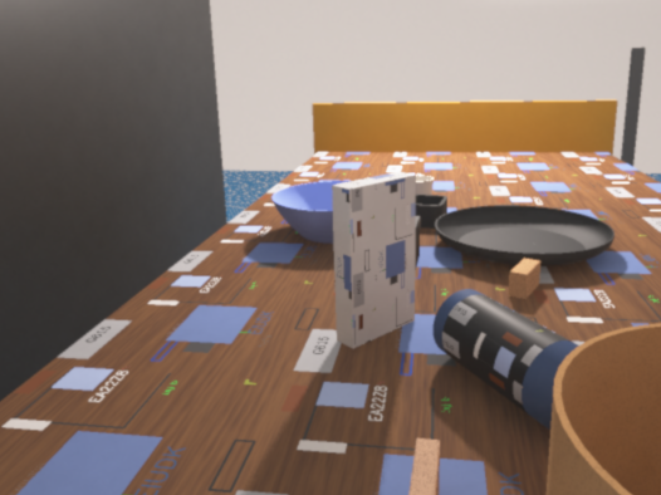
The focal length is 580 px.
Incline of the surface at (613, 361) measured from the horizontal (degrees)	90°
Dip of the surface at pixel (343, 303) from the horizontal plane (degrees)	90°
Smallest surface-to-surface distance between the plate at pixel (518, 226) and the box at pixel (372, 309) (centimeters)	17 centimeters
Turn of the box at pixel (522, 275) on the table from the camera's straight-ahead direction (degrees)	36°
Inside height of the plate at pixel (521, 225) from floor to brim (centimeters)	3 centimeters
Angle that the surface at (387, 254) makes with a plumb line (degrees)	0°
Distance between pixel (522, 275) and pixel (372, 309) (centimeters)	20 centimeters
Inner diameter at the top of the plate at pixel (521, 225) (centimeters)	24 centimeters
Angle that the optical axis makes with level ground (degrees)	18°
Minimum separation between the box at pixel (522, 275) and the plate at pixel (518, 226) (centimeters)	2 centimeters
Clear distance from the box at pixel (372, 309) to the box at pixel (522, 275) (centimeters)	13 centimeters
